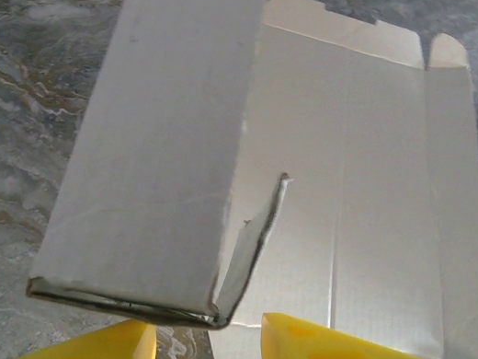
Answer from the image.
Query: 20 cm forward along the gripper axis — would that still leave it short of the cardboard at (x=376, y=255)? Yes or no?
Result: No
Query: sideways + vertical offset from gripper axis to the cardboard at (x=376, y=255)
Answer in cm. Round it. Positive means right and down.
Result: 10, 5
